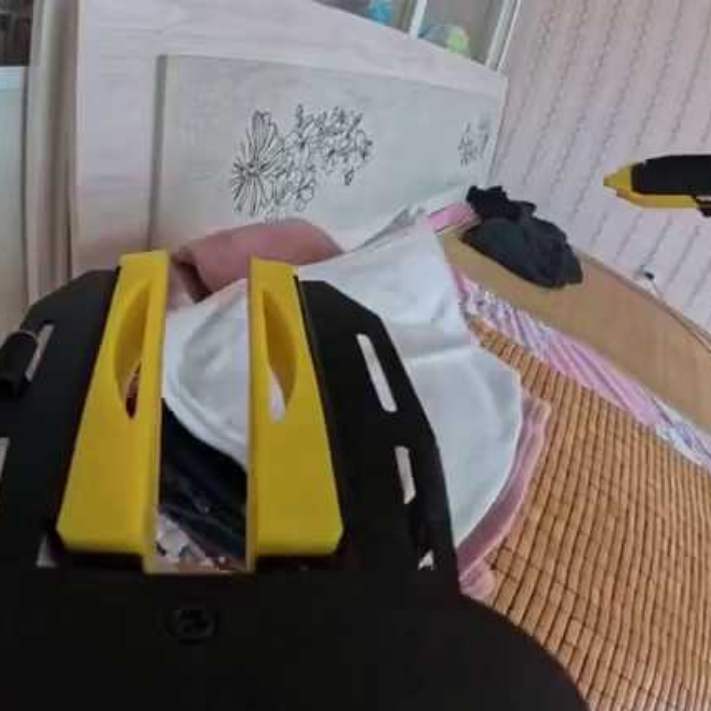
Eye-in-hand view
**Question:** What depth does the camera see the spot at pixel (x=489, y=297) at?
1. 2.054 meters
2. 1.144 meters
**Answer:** 2

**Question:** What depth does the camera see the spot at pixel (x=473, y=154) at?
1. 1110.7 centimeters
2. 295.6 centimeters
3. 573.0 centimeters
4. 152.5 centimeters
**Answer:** 4

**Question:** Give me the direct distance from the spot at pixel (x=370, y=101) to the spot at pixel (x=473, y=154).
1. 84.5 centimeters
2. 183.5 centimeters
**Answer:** 1

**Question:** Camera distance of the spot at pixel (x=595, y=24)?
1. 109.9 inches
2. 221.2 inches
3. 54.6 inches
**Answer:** 3

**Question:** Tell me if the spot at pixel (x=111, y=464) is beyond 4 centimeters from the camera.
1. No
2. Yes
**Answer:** 2

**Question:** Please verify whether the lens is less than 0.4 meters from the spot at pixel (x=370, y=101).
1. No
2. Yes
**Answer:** 1

